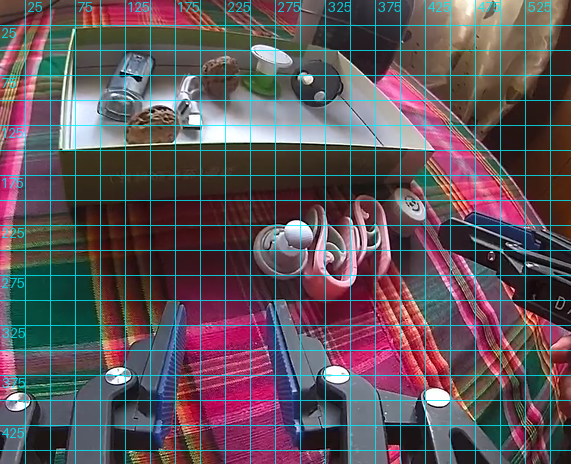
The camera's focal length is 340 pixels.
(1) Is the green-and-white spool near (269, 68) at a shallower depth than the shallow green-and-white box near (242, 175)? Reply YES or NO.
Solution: NO.
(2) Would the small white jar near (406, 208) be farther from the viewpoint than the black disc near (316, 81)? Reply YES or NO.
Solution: NO.
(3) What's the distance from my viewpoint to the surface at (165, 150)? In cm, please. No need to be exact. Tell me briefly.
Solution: It's roughly 13 centimeters from the lens.
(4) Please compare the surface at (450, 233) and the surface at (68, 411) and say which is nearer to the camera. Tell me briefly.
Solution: The surface at (68, 411) is nearer the lens.
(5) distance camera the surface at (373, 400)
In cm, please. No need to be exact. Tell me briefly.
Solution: Maybe 7 centimeters.
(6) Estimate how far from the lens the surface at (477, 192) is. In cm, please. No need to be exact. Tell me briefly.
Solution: Around 31 centimeters.
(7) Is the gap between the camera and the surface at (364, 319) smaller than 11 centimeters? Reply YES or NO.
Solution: NO.
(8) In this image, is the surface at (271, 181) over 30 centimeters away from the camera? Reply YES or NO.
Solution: NO.
